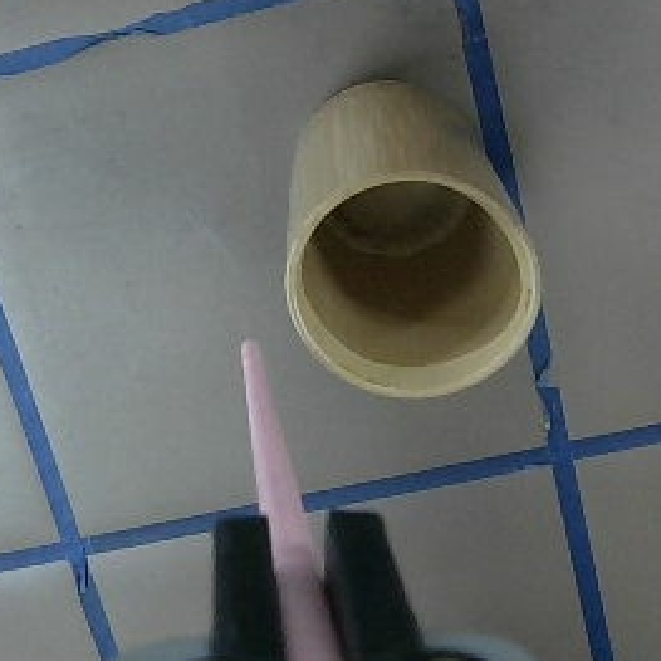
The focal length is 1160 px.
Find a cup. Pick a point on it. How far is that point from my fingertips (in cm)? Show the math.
Where the fingertips would meet: pixel (299, 597), depth: about 16.0 cm
Cup: pixel (410, 257), depth: about 49.7 cm
Forward = object depth - fingertip depth = 49.7 - 16.0 = 33.7 cm
Right of the fingertips: about 7.0 cm
Down from the fingertips: about -1.9 cm
Distance = sqrt(forward^2 + right^2 + down^2) = sqrt(33.7^2 + 7.0^2 + (-1.9)^2) = 34.5 cm
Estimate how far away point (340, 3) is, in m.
0.486
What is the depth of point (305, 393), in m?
0.541
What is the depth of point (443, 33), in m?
0.486
